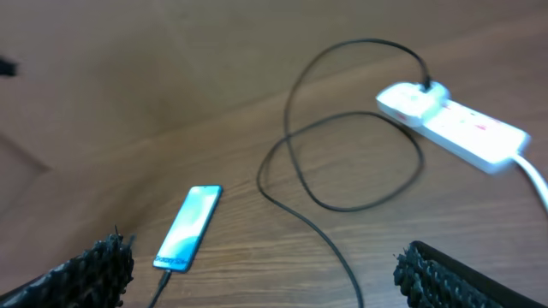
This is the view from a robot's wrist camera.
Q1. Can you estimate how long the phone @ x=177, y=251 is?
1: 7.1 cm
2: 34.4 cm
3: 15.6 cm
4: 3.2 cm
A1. 3

